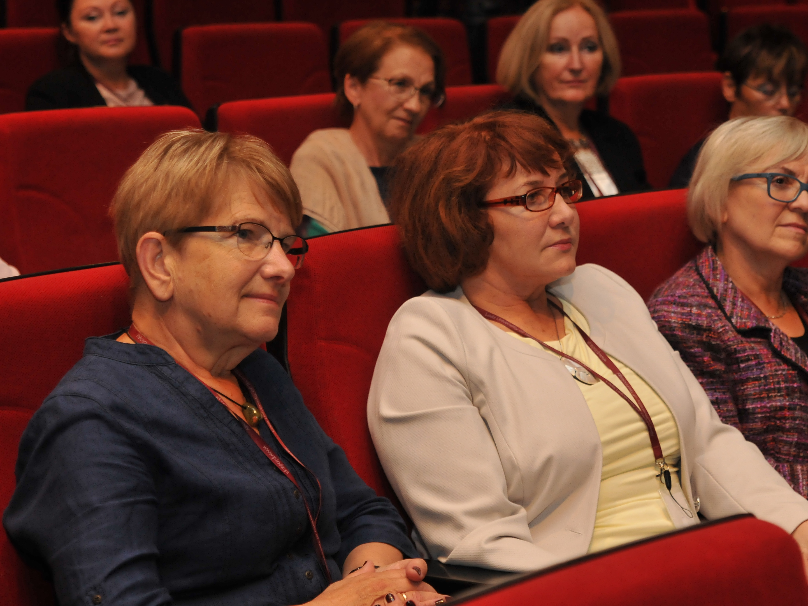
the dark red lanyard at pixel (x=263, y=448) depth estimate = 1.57 metres
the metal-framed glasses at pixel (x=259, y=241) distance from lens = 1.58 metres
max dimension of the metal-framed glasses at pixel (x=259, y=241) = 0.14 metres
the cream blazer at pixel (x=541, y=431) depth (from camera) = 1.70 metres
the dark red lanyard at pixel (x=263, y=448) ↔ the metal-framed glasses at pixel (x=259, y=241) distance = 0.22 metres
